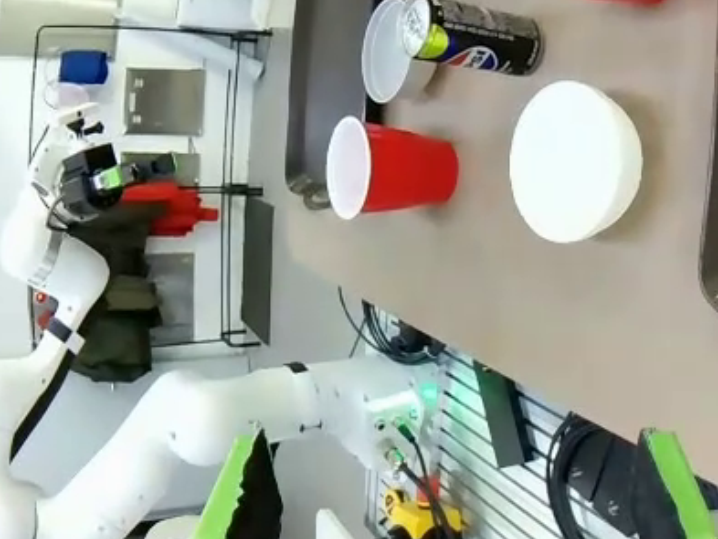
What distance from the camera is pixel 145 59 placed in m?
3.647

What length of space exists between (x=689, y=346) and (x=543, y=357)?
0.154 m

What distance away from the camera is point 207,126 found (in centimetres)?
389.2

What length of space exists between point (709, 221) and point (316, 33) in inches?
28.14

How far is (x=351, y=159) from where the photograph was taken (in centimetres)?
61.5

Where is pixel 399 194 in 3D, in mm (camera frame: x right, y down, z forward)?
(37, -69, 611)

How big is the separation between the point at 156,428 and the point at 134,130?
323.4cm

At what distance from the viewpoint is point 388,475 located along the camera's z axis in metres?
1.013

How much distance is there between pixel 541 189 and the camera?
454 mm

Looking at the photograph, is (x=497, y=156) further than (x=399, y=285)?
No

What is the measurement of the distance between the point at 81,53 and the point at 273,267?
1.705 meters

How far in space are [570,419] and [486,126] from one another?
0.329m

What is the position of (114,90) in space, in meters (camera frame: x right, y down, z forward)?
(-1.454, -1.029, 3.629)

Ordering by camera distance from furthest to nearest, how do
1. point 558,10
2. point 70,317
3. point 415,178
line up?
point 70,317 → point 415,178 → point 558,10

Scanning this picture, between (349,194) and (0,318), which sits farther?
(0,318)

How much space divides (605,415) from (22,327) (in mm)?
4015

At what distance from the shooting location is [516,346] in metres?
0.571

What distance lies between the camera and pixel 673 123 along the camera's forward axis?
40.2 centimetres

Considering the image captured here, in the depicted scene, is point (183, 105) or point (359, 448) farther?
point (183, 105)

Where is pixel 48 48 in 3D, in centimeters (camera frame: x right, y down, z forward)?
(-182.7, -124.9, 342.2)

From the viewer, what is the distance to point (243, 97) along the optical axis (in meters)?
3.917

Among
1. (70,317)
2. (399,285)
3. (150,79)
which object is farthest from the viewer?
(150,79)

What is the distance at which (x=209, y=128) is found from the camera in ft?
12.789
